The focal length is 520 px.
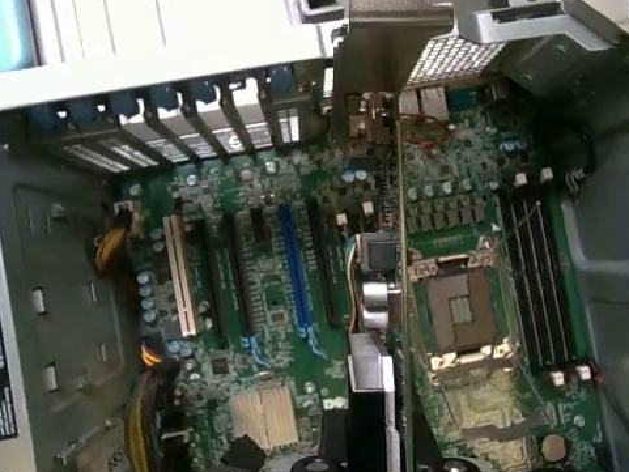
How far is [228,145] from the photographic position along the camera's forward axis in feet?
1.175

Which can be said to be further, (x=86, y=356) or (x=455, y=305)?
(x=455, y=305)

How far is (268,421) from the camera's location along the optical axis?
0.370m

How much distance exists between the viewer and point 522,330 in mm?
381

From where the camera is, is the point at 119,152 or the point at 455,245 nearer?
the point at 119,152

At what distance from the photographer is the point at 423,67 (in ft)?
1.046

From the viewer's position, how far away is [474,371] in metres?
0.376

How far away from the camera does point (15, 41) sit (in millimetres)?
366

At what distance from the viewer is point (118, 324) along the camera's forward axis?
35.4 centimetres

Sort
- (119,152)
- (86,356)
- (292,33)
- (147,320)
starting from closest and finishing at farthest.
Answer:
(292,33) < (86,356) < (119,152) < (147,320)

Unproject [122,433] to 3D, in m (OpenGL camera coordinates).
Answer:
(-0.122, -0.126, -0.330)

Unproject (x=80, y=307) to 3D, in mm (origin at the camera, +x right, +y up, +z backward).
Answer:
(-136, -42, -303)

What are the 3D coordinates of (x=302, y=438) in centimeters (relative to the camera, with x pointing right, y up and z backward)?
(-0.8, -14.8, -37.5)

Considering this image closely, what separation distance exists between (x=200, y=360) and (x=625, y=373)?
296 millimetres

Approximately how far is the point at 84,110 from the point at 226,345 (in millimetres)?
191

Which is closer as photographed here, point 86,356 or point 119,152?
point 86,356

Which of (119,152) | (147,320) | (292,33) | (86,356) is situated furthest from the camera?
(147,320)

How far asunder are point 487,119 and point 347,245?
14.5cm

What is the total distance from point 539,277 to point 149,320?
0.289 meters

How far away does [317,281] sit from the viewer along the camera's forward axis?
382 millimetres

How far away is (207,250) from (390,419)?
0.286 m

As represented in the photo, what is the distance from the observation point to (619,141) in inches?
11.95

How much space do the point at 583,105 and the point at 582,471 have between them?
26.9 cm
